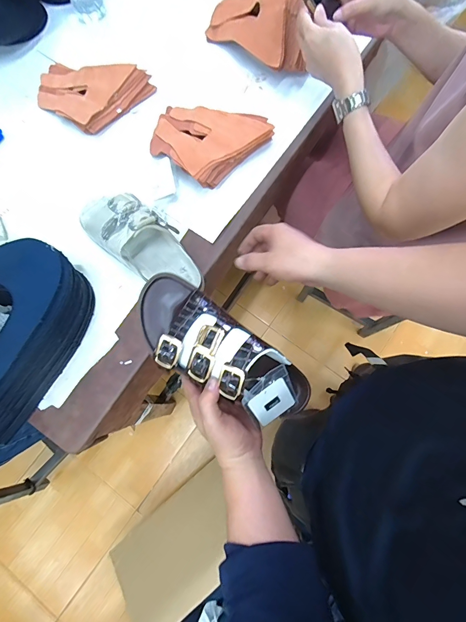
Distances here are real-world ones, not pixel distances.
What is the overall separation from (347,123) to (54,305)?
0.489 meters

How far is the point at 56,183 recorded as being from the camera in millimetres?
607

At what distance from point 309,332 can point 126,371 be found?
85.6cm

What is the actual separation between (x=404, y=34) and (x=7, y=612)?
69.16 inches

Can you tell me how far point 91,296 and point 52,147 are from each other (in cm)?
31.5

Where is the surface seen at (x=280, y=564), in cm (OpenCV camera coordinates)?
(4.4, 23.5, 30.8)

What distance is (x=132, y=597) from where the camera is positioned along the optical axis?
0.898 meters

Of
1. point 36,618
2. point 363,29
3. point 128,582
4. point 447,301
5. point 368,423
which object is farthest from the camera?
point 36,618

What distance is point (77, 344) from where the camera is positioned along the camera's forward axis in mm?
510

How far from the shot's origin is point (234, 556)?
0.325 m

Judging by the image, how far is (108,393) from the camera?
51.0cm

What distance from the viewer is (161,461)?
1.183 metres

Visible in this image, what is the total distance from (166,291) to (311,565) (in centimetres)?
32.3

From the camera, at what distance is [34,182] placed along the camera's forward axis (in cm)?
60.3

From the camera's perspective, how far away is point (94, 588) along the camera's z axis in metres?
1.071

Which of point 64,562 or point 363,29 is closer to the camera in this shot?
point 363,29

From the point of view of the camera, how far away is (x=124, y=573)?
0.936 metres

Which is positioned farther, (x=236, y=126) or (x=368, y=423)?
(x=236, y=126)

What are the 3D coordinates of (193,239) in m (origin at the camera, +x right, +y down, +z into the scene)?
(-0.066, -0.121, 0.558)

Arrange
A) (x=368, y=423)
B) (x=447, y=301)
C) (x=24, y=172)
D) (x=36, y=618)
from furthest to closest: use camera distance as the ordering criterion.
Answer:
(x=36, y=618), (x=24, y=172), (x=368, y=423), (x=447, y=301)

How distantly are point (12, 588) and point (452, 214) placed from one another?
155.1cm

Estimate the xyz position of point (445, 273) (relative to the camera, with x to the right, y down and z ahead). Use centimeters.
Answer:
(19.3, -3.4, 30.2)
